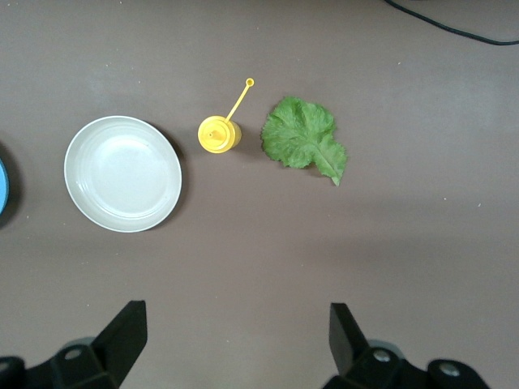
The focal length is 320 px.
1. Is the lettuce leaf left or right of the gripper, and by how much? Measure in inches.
right 3.0 in
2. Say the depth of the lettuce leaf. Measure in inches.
20.7 in
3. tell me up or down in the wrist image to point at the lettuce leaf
up
